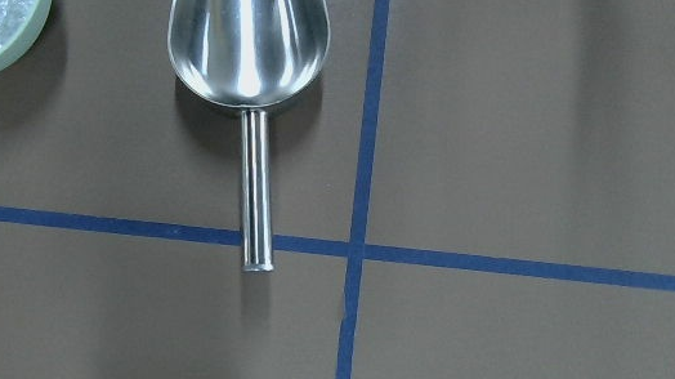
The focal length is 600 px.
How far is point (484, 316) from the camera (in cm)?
38.3
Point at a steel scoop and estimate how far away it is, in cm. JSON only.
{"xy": [250, 18], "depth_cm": 37.5}
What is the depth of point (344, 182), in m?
0.390
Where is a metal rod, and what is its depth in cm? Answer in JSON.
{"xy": [255, 212], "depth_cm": 33.7}
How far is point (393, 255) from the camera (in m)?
0.386
